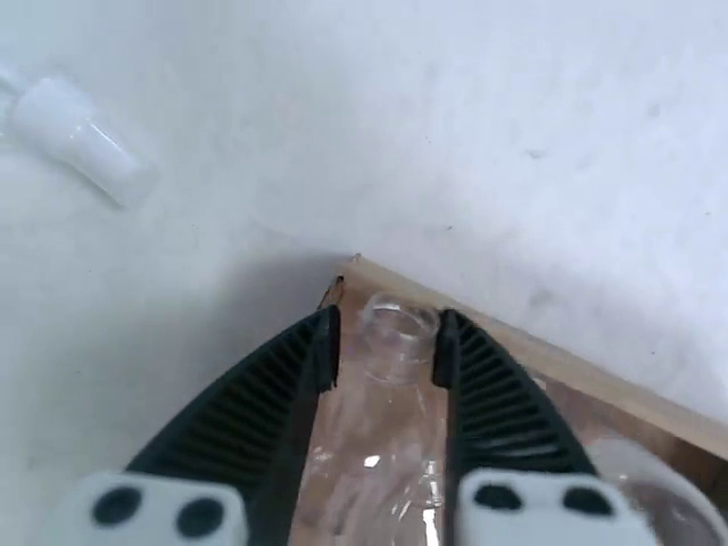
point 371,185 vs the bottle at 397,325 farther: point 371,185
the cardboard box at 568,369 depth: 15.9 centimetres
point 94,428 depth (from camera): 18.2 centimetres
